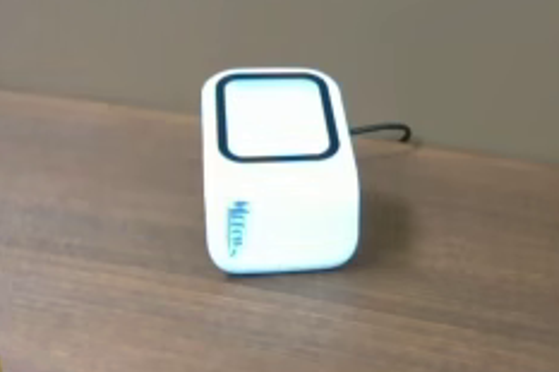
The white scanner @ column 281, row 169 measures 85 millimeters across.
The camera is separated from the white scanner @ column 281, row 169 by 449 millimeters.
